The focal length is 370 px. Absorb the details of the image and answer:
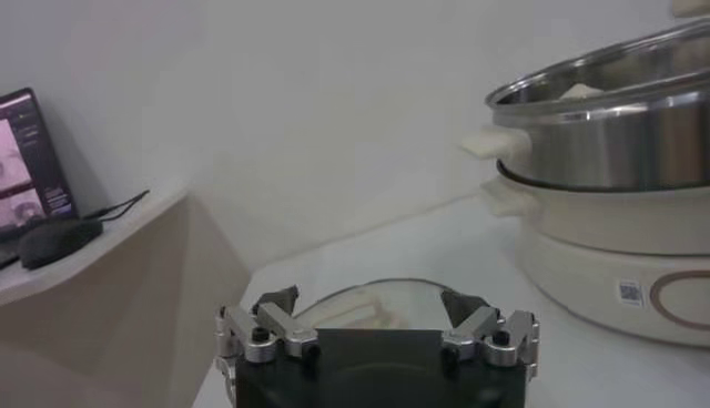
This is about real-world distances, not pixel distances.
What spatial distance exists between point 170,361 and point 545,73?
90.8cm

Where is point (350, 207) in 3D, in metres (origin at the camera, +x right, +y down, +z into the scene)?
(-0.012, 0.005, 0.714)

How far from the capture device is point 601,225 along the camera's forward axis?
0.283 meters

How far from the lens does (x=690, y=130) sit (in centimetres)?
22.2

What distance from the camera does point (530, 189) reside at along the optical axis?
0.323m

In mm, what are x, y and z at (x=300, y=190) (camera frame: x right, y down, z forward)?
(-107, -29, 699)

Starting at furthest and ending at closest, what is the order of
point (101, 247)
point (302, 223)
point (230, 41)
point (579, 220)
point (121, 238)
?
point (302, 223) > point (230, 41) > point (121, 238) > point (101, 247) > point (579, 220)

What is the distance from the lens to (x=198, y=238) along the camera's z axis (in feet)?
2.377

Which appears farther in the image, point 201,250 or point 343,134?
point 201,250

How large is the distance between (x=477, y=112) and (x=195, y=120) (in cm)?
50.8

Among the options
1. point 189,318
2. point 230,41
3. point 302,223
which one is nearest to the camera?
point 230,41

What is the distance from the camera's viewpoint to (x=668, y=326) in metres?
0.284

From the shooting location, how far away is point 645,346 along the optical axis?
306 millimetres

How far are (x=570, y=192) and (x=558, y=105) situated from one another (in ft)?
0.228

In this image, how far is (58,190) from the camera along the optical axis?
621mm

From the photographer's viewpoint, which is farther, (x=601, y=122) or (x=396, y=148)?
(x=396, y=148)

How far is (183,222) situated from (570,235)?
0.658 m

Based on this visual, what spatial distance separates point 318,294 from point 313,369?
432 millimetres

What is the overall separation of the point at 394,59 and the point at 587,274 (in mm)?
460

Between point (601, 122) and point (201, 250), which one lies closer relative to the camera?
point (601, 122)

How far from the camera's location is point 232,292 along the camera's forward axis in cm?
76.5

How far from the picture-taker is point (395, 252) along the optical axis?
1.982ft

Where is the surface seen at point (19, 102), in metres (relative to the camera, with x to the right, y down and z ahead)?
(-0.562, -0.172, 0.604)
